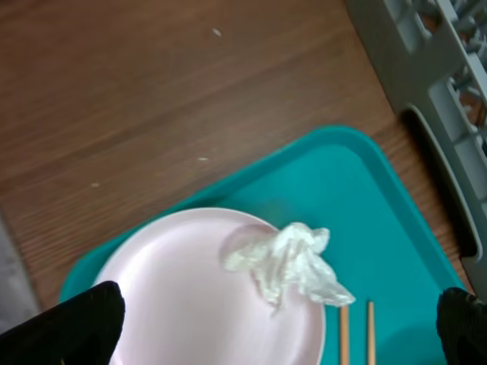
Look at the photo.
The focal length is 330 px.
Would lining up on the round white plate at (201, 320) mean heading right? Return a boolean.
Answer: false
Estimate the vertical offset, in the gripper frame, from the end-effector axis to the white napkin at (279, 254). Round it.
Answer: Shift 9 cm down.
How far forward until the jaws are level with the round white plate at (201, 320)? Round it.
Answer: 12 cm along the approach axis.
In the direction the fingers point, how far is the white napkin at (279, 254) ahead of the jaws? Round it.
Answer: Estimated 13 cm.
